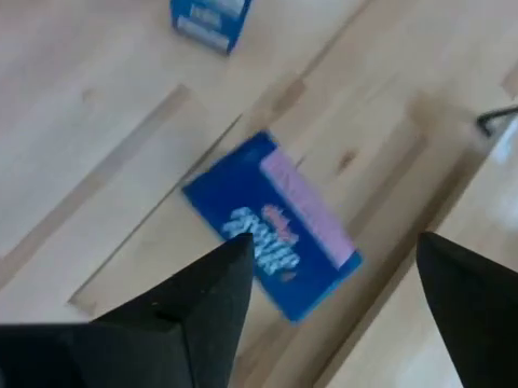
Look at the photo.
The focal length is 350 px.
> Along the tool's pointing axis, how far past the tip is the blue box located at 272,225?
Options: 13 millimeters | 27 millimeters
27 millimeters
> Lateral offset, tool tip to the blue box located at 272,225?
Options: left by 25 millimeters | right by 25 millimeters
left by 25 millimeters
